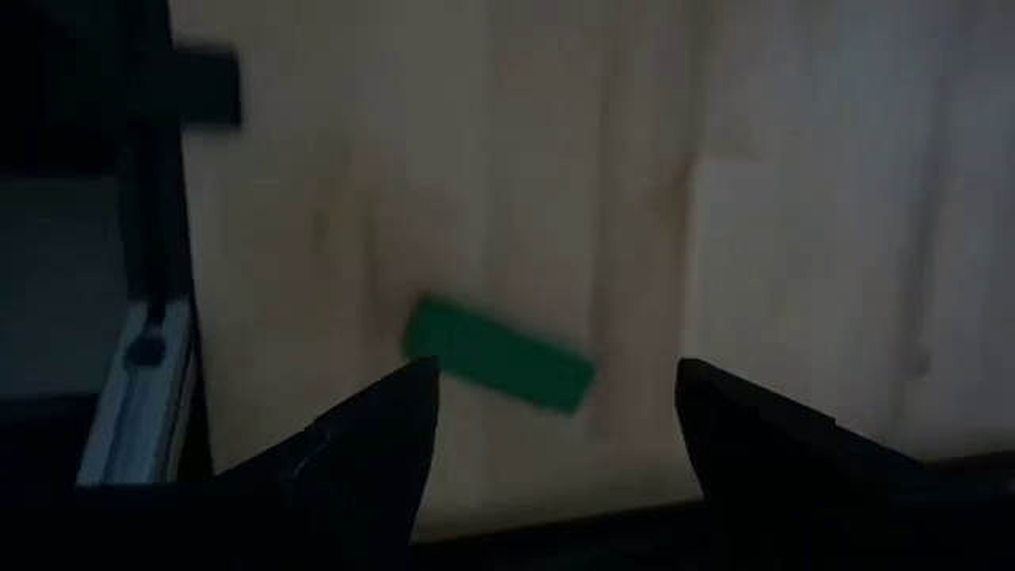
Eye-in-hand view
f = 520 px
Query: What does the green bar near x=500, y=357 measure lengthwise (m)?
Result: I'd guess 0.081 m.
